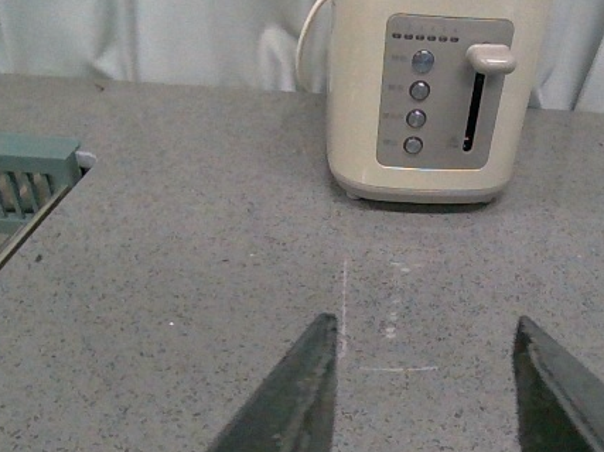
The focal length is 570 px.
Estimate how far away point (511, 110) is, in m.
0.422
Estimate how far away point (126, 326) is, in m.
0.341
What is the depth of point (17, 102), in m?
0.618
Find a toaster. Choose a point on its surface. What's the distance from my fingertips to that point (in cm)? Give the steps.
Where the fingertips would meet: at (423, 331), depth ≈ 10.2 cm
Toaster: at (440, 9), depth ≈ 37.4 cm
Forward = object depth − fingertip depth = 37.4 − 10.2 = 27.2 cm
Right of the fingertips ≈ 3.9 cm
Down from the fingertips ≈ -16.5 cm
Straight-line distance = √(forward² + right² + down²) = √(27.2² + 3.9² + (-16.5)²) = 32.1 cm
